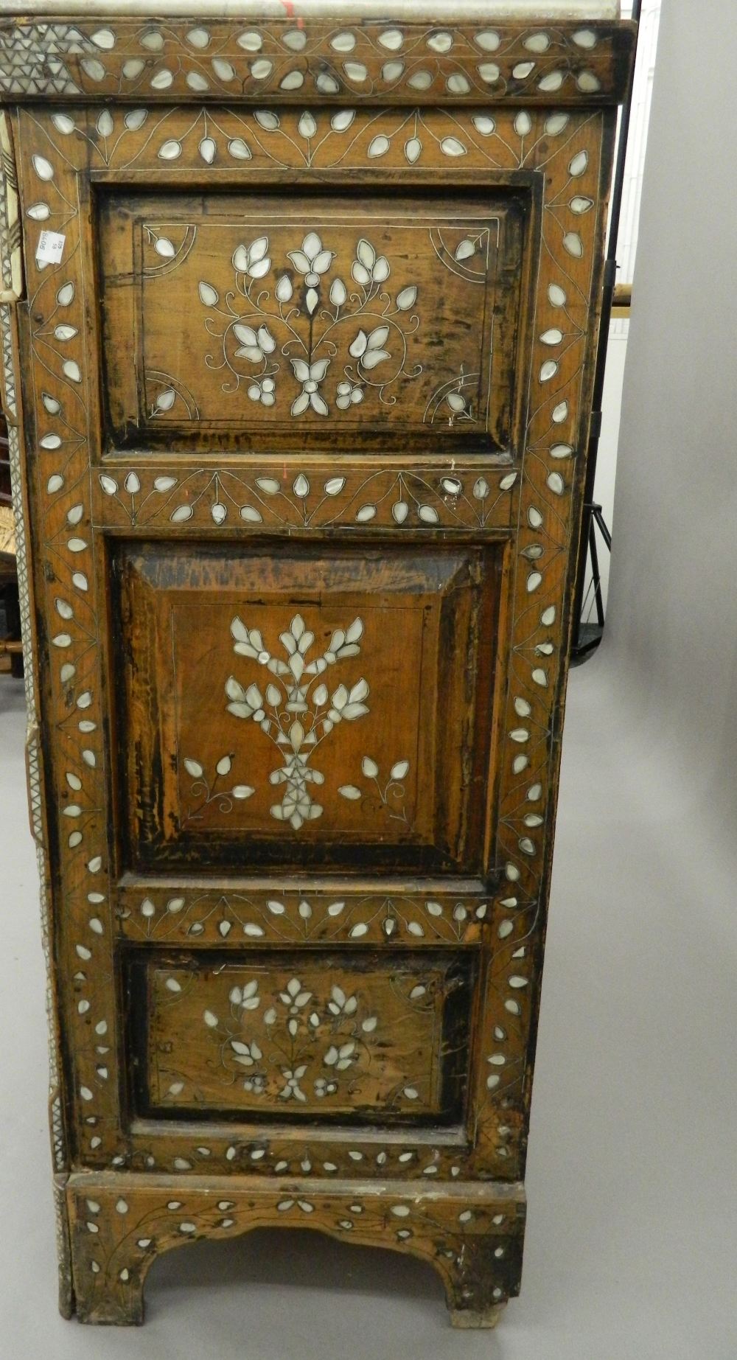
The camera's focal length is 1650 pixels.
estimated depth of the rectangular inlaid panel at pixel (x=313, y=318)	1.51 meters.
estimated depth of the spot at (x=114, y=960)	1.67 meters.
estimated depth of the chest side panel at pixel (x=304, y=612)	1.59 meters.
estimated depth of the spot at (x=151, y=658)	1.60 meters.
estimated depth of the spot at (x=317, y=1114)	1.73 meters.
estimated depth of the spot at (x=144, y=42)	1.43 meters.
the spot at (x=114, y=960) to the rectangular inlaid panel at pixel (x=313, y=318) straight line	0.67 meters.
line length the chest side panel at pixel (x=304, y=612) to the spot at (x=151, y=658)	0.16 meters.
